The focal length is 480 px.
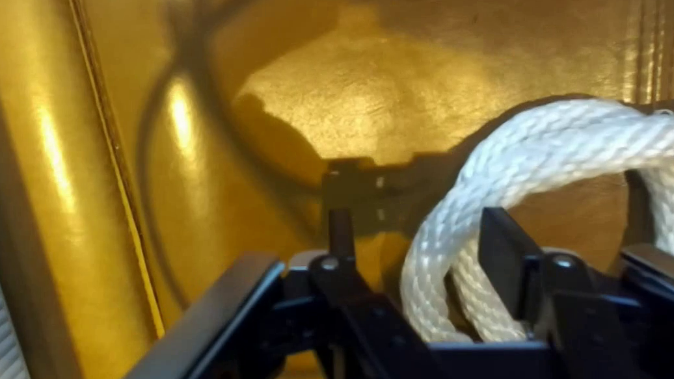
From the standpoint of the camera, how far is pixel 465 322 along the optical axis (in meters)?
0.21

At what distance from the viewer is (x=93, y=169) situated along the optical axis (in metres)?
0.20

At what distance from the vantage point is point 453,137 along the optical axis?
193 mm

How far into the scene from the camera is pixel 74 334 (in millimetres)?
217

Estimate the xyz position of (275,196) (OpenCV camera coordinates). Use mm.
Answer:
(-26, 3, 204)

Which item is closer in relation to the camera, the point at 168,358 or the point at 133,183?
the point at 168,358

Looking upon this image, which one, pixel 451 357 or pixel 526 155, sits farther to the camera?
pixel 526 155

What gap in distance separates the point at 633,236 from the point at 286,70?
157mm

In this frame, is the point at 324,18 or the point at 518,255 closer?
the point at 518,255

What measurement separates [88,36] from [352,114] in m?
0.11

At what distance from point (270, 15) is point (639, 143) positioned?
0.14 meters

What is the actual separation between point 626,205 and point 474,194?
0.07m

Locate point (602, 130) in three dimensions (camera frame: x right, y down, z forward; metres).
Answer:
(0.090, -0.020, 0.162)

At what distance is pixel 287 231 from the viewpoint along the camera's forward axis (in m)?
0.21

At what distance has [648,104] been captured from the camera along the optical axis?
0.18 meters

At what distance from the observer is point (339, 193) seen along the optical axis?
201 mm

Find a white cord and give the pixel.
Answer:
(572, 130)

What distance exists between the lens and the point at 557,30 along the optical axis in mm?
180
